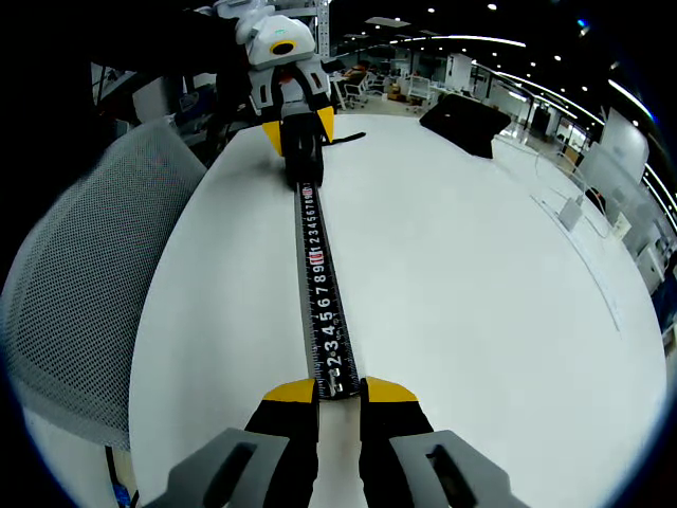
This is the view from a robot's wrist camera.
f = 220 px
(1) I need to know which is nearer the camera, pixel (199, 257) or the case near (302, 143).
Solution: Pixel (199, 257)
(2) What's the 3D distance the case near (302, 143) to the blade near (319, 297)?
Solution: Around 0.181 meters
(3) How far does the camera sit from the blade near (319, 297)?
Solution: Around 0.149 meters
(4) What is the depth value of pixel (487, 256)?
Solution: Around 0.188 meters
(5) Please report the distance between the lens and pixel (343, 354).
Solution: Around 0.123 meters
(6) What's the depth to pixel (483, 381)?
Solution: Around 0.119 meters
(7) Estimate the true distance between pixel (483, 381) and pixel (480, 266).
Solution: Around 0.107 meters
